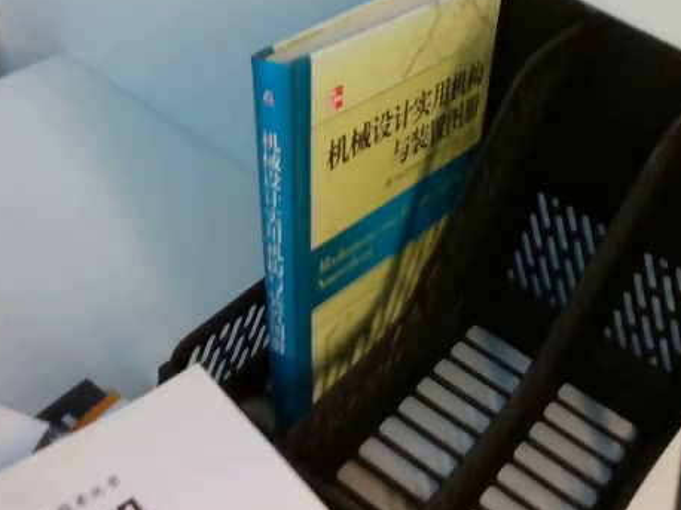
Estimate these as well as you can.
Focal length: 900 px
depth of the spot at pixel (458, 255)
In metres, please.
About 0.575 m
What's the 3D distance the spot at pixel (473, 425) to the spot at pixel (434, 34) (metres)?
About 0.271 m
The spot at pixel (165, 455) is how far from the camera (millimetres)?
About 423 mm
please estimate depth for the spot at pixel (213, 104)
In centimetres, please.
About 76.6 cm
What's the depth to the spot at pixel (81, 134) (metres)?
About 0.766 m
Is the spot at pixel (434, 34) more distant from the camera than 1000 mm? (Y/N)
N
